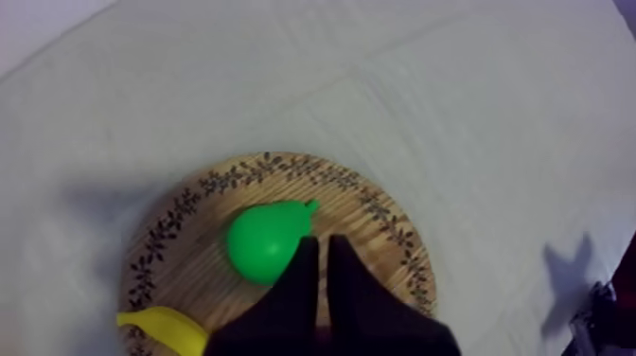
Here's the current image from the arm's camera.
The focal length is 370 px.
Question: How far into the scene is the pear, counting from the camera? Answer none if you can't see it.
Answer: approximately 29.6cm

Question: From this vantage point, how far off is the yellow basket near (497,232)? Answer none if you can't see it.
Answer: none

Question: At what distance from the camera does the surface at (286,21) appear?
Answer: approximately 40.2cm

